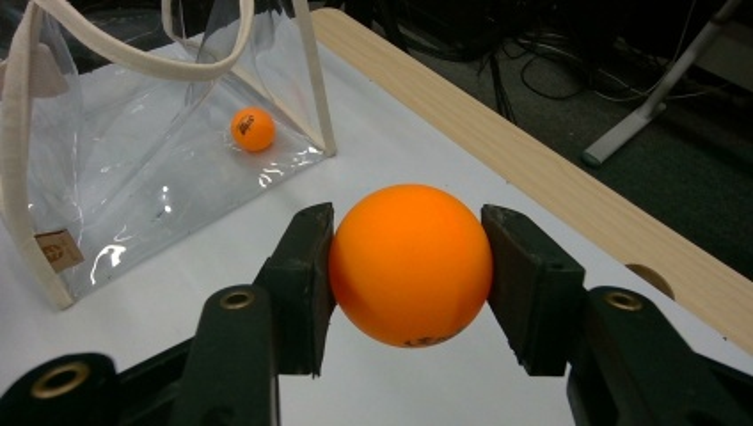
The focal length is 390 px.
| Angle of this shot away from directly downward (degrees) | 36 deg |
